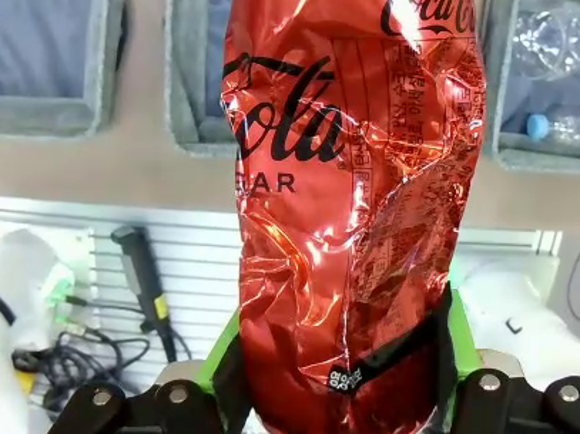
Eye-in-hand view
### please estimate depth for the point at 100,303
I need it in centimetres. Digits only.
83.0

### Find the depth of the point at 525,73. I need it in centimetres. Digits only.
58.3

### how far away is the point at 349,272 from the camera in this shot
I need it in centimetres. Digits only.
10.4

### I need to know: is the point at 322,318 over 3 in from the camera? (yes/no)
Yes.

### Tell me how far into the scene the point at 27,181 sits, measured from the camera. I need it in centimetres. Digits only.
61.8

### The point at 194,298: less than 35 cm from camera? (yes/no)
No.

